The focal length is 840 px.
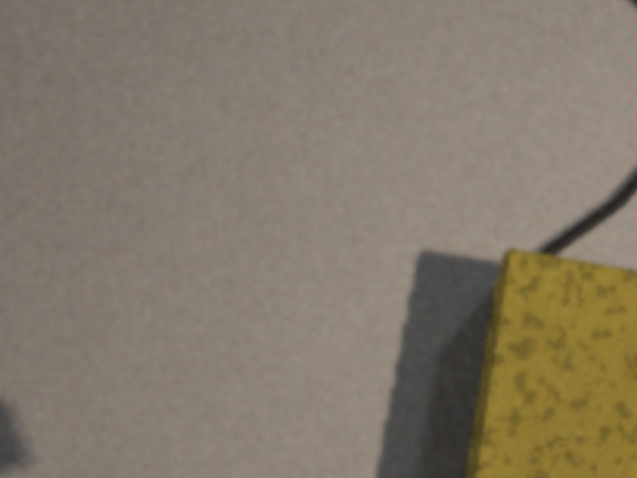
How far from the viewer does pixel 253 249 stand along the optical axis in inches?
10.80

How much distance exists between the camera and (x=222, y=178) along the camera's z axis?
285 mm

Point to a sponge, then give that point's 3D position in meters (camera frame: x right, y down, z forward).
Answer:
(595, 405), at (0.074, 0.044, 0.213)

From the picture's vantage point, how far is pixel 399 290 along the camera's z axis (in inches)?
10.40

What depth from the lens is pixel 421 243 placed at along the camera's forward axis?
269 mm
